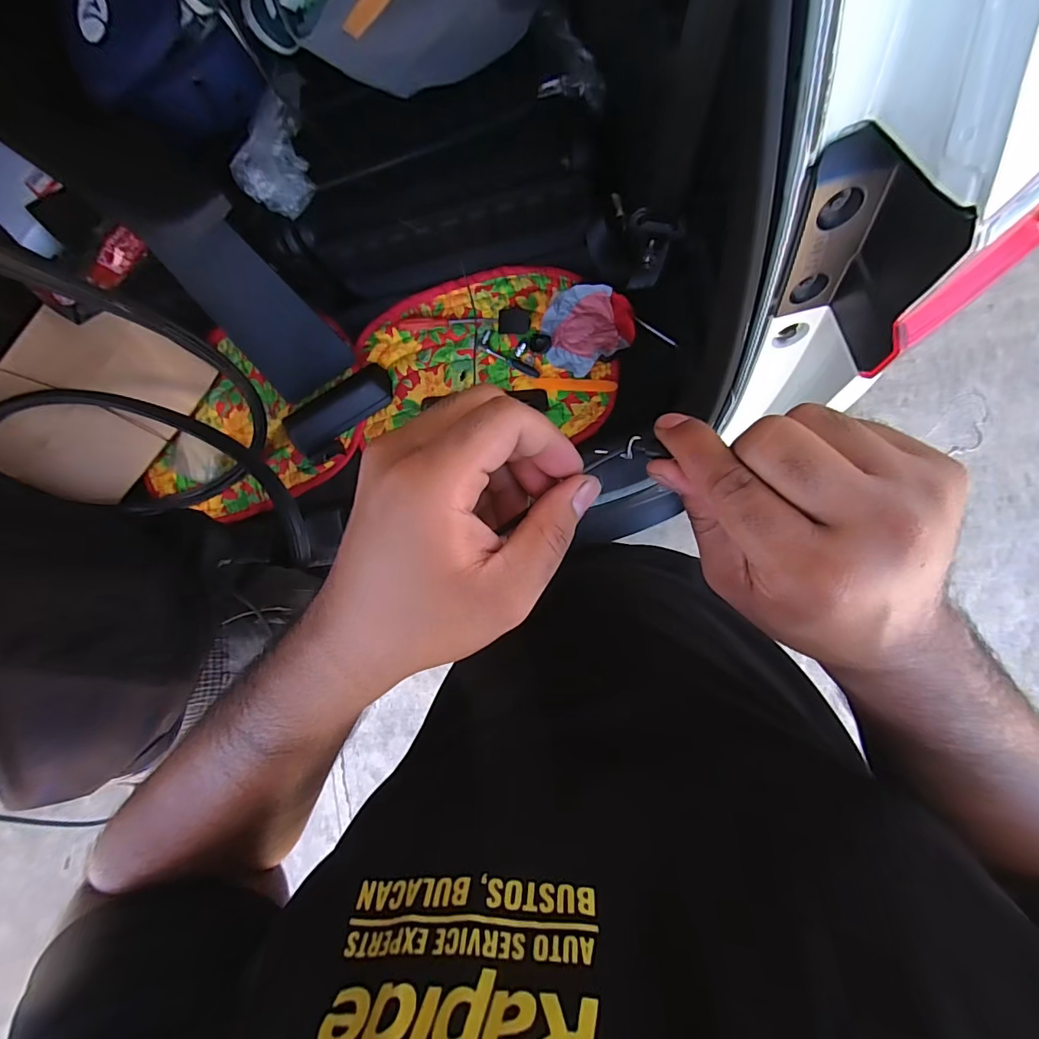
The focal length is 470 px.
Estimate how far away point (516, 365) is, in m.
0.86
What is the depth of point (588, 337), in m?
0.81
